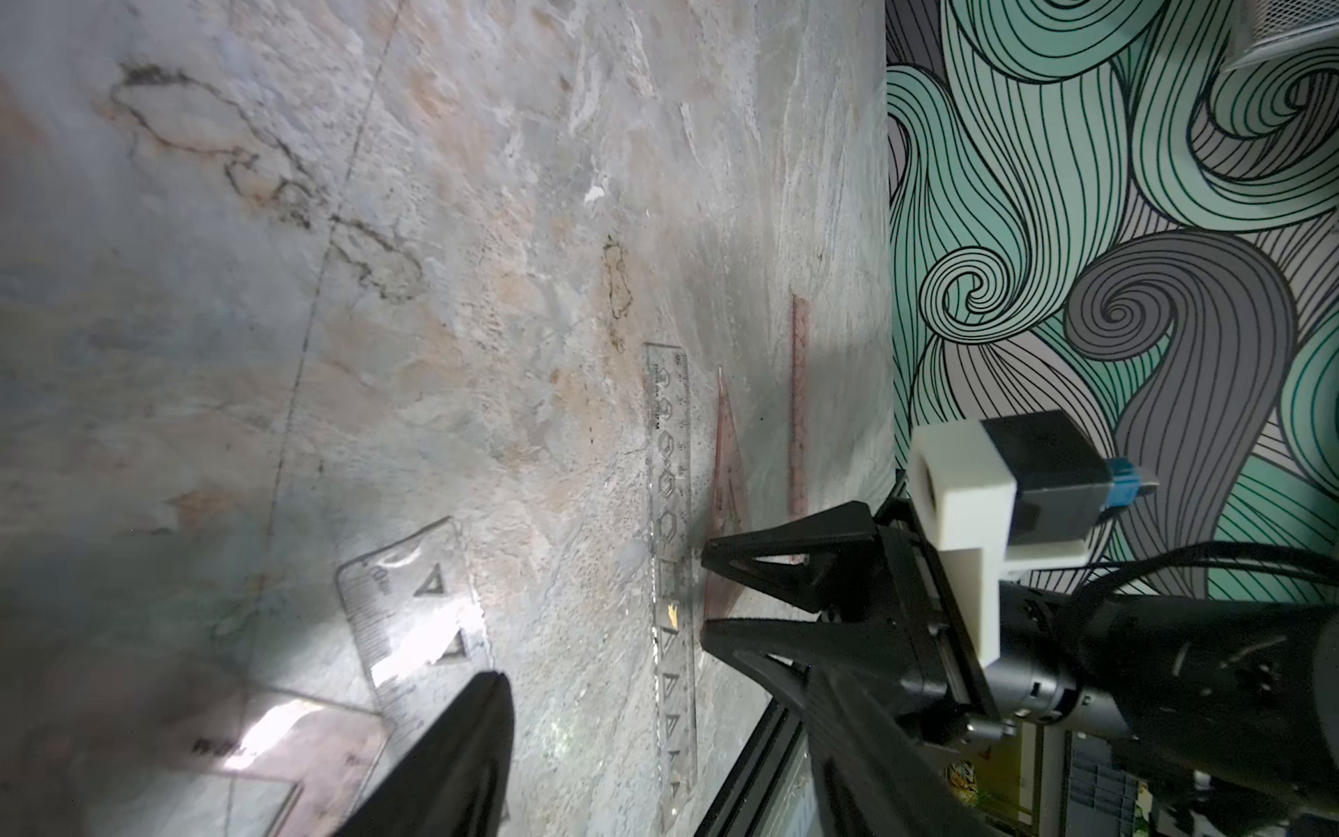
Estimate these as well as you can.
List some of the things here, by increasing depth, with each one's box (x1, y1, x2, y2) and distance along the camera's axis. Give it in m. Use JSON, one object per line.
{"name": "clear plastic stencil ruler", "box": [336, 517, 528, 837], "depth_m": 0.123}
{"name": "clear plastic stencil ruler", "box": [646, 344, 697, 831], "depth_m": 0.209}

